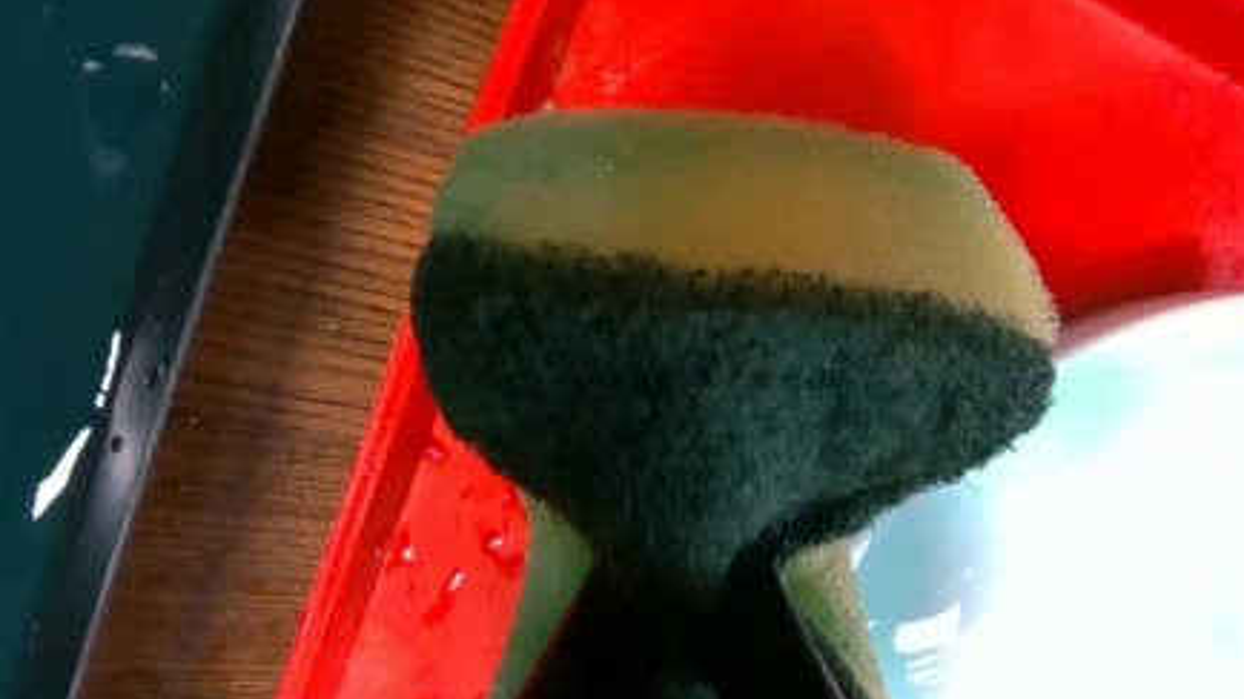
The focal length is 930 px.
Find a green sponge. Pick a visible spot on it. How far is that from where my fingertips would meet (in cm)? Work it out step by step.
Where the fingertips would meet: pixel (678, 590), depth: about 9.5 cm
Green sponge: pixel (732, 313), depth: about 7.4 cm
Ahead = object depth - fingertip depth = 7.4 - 9.5 = -2.1 cm
Right of the fingertips: about 0.4 cm
Down from the fingertips: about -3.0 cm
Straight-line distance = sqrt(ahead^2 + right^2 + down^2) = sqrt((-2.1)^2 + 0.4^2 + (-3.0)^2) = 3.7 cm
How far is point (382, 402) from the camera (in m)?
0.142
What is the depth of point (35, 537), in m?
0.141
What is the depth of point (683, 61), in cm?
15.3
